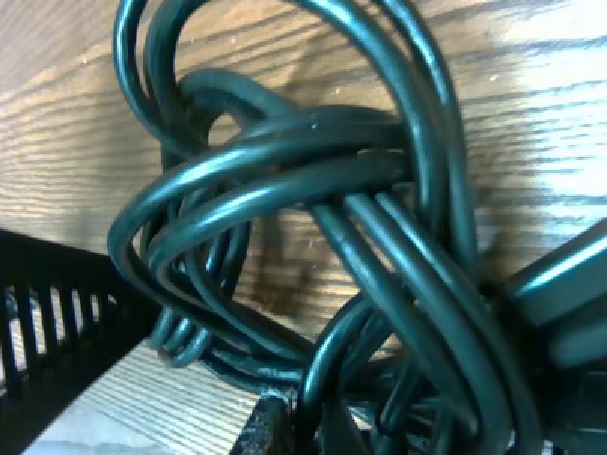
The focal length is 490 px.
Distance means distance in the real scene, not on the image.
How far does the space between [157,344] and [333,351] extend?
0.068 m

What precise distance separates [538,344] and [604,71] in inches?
2.06

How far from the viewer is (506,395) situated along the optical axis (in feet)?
0.258

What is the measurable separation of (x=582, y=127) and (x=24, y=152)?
0.888ft

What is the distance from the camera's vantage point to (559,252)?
0.281 feet

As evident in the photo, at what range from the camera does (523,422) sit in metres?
0.082

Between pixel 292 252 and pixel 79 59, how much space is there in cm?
15.4

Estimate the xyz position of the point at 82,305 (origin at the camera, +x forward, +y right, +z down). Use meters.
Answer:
(0.119, -0.053, 0.019)

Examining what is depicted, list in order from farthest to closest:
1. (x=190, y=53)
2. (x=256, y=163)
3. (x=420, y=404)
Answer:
(x=190, y=53), (x=420, y=404), (x=256, y=163)

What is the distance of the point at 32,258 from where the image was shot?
10.8 cm

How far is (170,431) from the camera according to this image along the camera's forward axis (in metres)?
0.185

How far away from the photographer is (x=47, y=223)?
0.252 meters

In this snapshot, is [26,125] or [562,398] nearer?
[562,398]

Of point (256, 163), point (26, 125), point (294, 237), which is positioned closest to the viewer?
point (256, 163)

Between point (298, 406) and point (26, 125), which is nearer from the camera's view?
point (298, 406)

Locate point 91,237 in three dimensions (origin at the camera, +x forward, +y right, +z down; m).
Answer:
(0.222, -0.096, 0.004)

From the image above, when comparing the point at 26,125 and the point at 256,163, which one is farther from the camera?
the point at 26,125

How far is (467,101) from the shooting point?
0.107 m

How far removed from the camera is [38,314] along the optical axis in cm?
11.0

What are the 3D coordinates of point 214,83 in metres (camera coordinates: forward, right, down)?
(0.111, -0.020, -0.032)

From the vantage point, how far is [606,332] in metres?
0.081

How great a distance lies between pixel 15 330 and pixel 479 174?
106 millimetres

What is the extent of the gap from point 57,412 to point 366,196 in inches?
3.43
